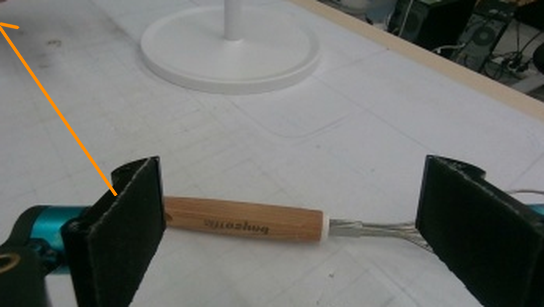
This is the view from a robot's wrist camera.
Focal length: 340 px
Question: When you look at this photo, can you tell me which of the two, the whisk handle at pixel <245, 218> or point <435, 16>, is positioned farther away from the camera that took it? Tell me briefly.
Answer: Point <435, 16>, by depth.

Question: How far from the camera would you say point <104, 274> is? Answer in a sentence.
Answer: I'd say 6.3 cm.

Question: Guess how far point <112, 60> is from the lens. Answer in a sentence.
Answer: It's roughly 36.2 cm from the lens.

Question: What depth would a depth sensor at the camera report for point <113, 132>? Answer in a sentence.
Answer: It's roughly 27.2 cm from the lens.

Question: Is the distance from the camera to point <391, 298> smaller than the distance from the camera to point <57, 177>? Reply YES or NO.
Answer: YES.

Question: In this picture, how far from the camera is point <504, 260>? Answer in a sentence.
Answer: It's about 7.1 cm away.

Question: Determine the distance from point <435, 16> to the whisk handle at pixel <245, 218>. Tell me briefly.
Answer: Roughly 157.1 cm.

